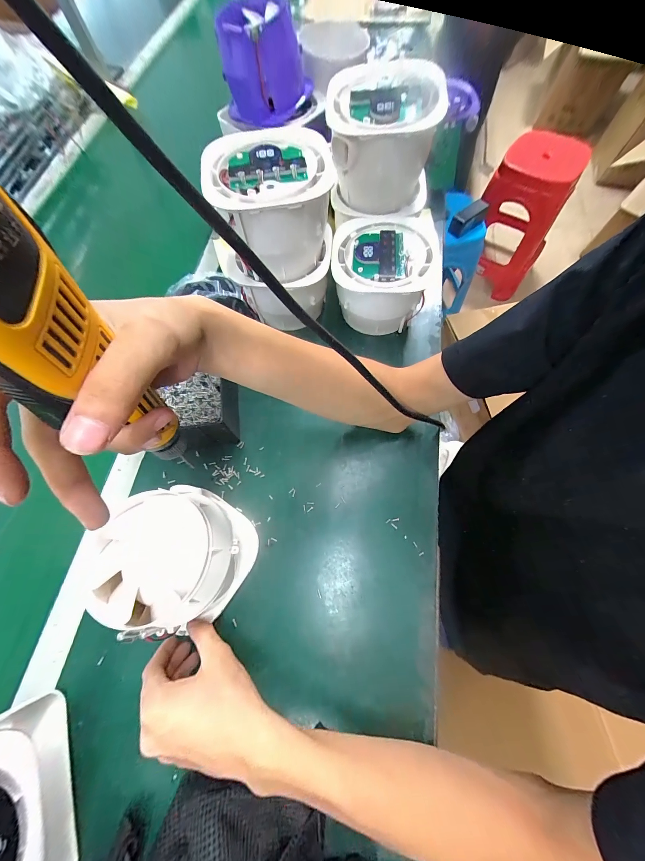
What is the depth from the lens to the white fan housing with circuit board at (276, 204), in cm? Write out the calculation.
Edge pixels: (283, 126), (283, 284)
Actual size across the line of sight ~ 18.8 cm
Size in the image = 284 - 126 = 158 px
Focal length ~ 290 px
Depth = focal length * actual size / size in the image = 290 * 18.8 / 158 = 34.5 cm
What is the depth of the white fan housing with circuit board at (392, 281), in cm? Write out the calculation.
Edge pixels: (384, 217), (384, 335)
Actual size across the line of sight ~ 17.4 cm
Size in the image = 335 - 217 = 118 px
Depth = focal length * actual size / size in the image = 290 * 17.4 / 118 = 42.8 cm
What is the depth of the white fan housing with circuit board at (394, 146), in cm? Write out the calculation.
Edge pixels: (387, 60), (387, 214)
Actual size across the line of sight ~ 20.6 cm
Size in the image = 214 - 60 = 154 px
Depth = focal length * actual size / size in the image = 290 * 20.6 / 154 = 38.8 cm
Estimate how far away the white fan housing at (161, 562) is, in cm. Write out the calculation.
Edge pixels: (88, 563), (255, 562)
Actual size across the line of sight ~ 17.6 cm
Size in the image = sqrt((255 - 88)**2 + (563 - 562)**2) = 167 px
Depth = focal length * actual size / size in the image = 290 * 17.6 / 167 = 30.6 cm
